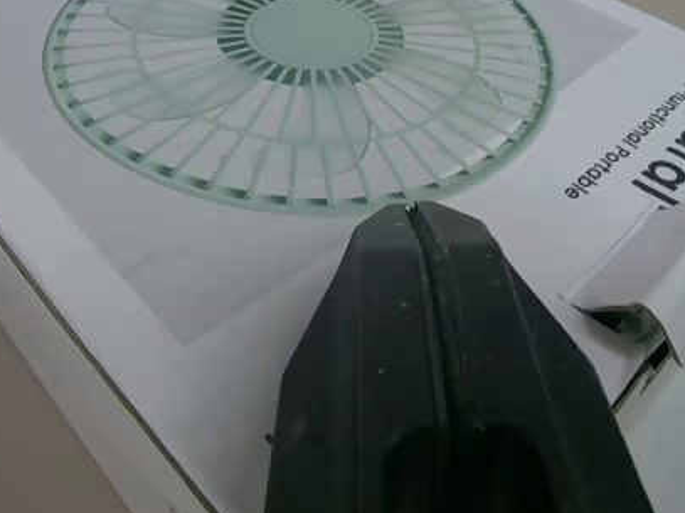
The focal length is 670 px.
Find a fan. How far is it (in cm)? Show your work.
Position in the image: (290, 71)
Endpoints: (46, 70), (552, 70)
Span in the image = 552 − 46 = 506 px
True span ≈ 10.5 cm
Distance = focal length × true span / span in the image = 670 × 10.5 / 506 = 13.9 cm
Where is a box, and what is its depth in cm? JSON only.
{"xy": [152, 58], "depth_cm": 13.8}
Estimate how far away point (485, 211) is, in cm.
11.3
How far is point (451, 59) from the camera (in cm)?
14.5
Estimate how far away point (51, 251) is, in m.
0.10
